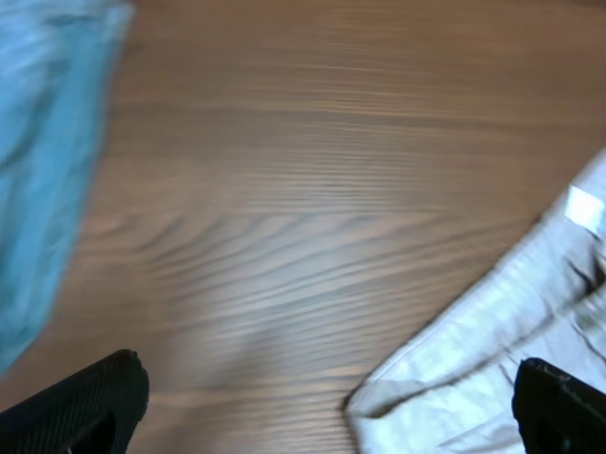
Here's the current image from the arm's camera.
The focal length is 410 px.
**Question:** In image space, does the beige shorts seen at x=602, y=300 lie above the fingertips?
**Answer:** Yes.

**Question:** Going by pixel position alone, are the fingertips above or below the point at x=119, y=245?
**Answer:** In the shot, the fingertips are below the point at x=119, y=245.

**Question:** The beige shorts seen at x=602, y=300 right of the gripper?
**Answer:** Yes.

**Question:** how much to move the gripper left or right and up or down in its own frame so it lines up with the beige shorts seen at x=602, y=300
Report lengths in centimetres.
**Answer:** Shift 25.9 centimetres right and 16.0 centimetres down.

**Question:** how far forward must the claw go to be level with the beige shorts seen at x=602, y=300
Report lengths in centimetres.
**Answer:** About 24.7 centimetres, forward only.

